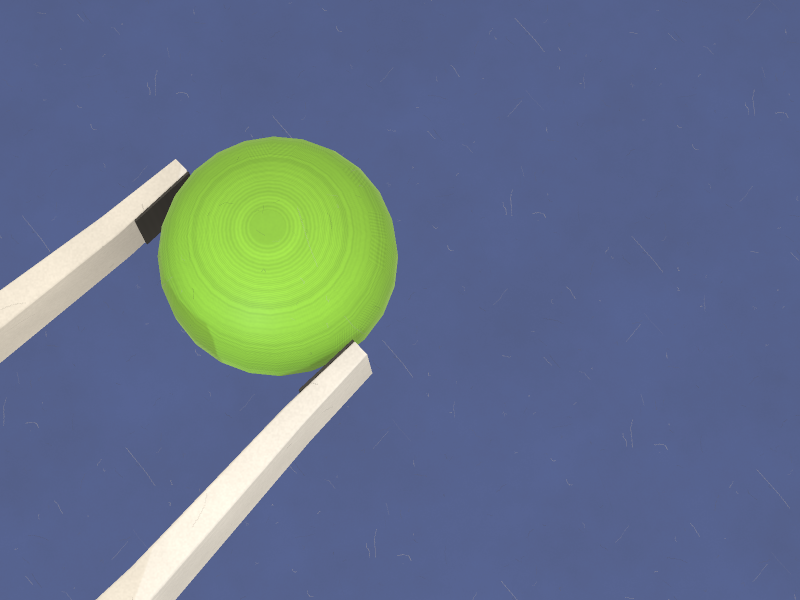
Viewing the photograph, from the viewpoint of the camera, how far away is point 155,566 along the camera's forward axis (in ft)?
2.58

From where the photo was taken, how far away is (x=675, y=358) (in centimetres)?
173.0

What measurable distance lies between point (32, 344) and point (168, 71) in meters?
0.19

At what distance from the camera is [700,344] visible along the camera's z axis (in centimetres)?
173.3

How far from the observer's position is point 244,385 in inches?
67.83

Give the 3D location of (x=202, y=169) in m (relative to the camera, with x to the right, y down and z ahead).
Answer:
(-0.052, -0.035, 0.804)

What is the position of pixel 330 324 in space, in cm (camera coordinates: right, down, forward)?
(-1.8, 0.6, 79.2)

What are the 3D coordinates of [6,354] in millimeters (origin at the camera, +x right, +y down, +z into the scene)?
(-107, 15, 826)

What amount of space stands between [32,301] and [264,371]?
6.5cm

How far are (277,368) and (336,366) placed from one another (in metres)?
0.02

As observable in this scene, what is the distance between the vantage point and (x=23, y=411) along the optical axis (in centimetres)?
171.6

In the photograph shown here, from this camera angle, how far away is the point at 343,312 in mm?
793

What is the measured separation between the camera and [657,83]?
1.80 m

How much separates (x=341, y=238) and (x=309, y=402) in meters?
0.04

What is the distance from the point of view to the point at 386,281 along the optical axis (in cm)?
80.3

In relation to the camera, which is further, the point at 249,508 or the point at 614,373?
the point at 614,373

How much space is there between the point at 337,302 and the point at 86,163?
1007 mm

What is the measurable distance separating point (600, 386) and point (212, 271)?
0.95 metres

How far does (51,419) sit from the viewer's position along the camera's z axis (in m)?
1.71

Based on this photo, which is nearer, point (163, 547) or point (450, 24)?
point (163, 547)
